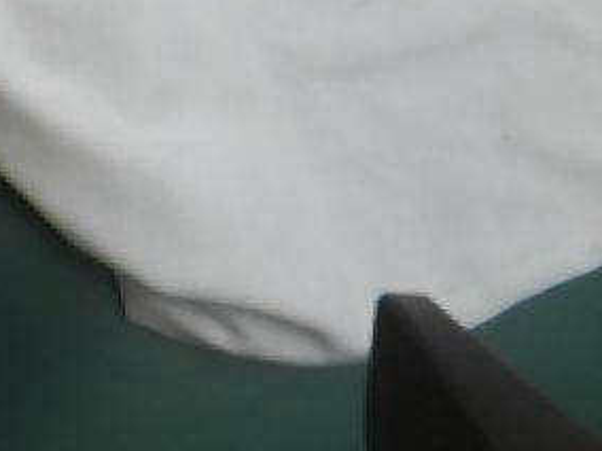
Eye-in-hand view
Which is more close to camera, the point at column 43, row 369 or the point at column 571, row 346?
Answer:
point at column 43, row 369
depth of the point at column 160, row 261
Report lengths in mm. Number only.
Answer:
253
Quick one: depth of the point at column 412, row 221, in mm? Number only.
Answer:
280
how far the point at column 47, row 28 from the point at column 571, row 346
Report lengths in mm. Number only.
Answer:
160
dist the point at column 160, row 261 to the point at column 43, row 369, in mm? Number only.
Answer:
37
